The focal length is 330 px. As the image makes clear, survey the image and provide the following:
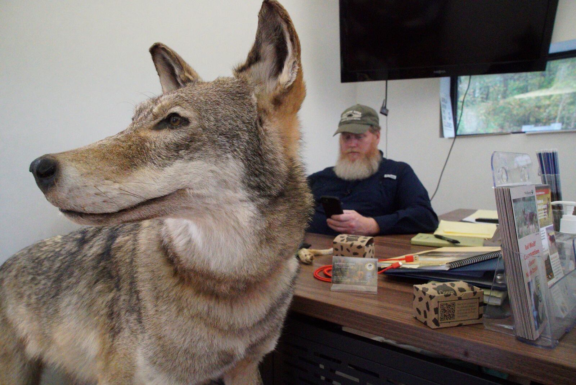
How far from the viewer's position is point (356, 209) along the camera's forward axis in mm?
2260

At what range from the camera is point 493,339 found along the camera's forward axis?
665mm

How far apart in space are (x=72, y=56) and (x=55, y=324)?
3.29 feet

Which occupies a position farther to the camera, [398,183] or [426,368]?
[398,183]

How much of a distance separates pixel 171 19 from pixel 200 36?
0.19m

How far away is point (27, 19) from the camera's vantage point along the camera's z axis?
1162 mm

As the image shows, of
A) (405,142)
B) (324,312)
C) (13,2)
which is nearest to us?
(324,312)

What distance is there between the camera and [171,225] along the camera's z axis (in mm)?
844

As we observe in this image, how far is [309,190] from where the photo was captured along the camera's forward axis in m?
1.00

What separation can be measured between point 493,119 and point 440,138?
0.49 meters

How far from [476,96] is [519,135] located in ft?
1.99

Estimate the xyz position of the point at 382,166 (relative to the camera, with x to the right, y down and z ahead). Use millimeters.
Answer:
(684, -186, 2361)

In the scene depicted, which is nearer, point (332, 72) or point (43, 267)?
point (43, 267)

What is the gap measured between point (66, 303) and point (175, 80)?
2.40ft

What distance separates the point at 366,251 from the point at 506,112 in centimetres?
290

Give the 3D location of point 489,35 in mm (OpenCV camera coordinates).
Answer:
(1583, -1233, 2561)

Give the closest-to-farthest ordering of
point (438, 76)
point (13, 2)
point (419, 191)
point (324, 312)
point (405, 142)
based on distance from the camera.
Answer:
point (324, 312)
point (13, 2)
point (419, 191)
point (438, 76)
point (405, 142)

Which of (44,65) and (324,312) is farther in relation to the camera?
(44,65)

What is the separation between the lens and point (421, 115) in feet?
11.2

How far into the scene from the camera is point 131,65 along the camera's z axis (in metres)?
1.49

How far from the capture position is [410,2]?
2596 millimetres

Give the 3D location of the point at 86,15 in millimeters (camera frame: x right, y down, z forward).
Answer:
(-821, -721, 1326)

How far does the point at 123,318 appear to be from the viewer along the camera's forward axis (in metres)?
0.79
